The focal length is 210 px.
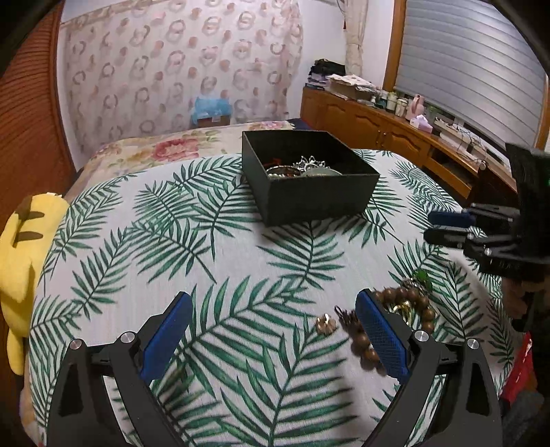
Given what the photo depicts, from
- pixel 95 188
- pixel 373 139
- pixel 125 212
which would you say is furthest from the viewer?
pixel 373 139

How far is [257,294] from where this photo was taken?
0.159 meters

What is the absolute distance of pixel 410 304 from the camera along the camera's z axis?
15.5 cm

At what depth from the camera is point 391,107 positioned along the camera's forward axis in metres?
1.354

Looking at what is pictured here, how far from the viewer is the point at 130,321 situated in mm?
126

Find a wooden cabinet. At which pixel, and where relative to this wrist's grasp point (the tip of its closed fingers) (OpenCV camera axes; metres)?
(371, 124), offset (0.724, -0.851, 1.172)

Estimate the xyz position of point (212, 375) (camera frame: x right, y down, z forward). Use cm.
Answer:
(-4.0, 9.2, 11.2)

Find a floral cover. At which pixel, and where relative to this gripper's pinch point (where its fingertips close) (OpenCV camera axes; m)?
[165,148], offset (-0.593, -0.501, 0.845)

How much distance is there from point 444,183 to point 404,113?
2.340 feet

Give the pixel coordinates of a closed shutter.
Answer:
[471, 62]

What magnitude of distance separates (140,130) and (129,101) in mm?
320

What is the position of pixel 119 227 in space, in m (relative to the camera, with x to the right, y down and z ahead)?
(-0.175, -0.007, 0.192)

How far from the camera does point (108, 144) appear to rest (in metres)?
0.930

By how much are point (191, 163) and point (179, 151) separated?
2.712 feet

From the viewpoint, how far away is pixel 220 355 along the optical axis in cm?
12.3

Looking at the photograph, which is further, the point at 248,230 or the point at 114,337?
the point at 248,230

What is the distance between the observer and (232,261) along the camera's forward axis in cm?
17.9

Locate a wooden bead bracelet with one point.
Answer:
(409, 303)

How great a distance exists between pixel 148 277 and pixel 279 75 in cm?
219.4

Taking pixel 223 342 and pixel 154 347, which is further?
pixel 223 342

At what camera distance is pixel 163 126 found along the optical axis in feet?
5.221

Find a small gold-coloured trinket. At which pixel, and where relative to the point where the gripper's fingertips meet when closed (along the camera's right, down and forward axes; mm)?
(326, 325), offset (38, 31, 10)

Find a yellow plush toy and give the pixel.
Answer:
[24,248]
